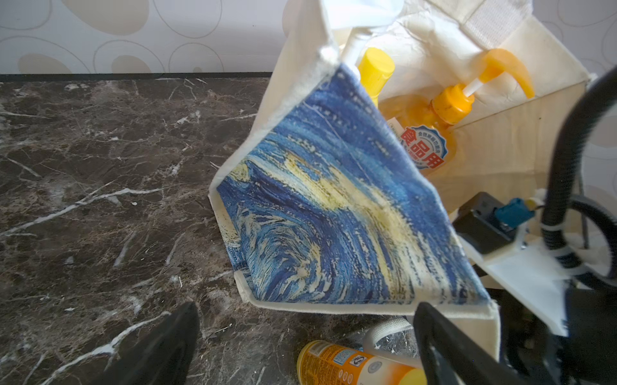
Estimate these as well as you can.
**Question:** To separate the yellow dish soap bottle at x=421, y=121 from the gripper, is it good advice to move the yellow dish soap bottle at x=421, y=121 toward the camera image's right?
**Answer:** Yes.

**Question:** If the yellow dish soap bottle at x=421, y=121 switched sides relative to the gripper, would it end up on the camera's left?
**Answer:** Yes.

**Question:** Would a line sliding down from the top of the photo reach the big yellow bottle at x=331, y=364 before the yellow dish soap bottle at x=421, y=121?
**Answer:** No.

